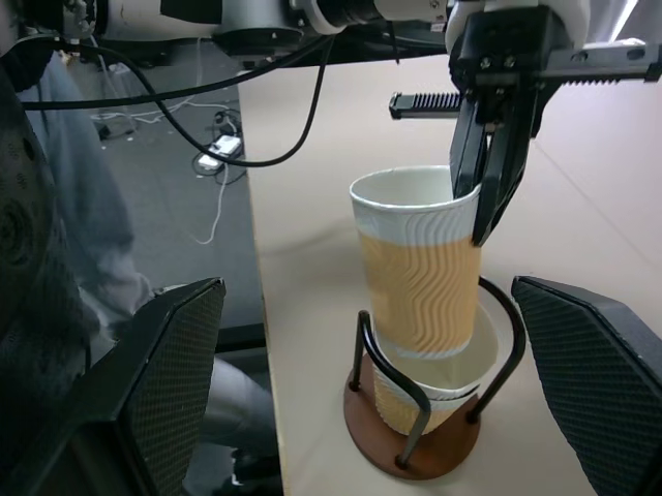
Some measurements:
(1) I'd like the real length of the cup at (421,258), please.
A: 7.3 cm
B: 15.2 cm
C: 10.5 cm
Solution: C
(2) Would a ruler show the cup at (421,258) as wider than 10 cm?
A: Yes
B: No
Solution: B
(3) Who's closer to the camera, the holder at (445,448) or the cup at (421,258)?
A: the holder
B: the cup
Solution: B
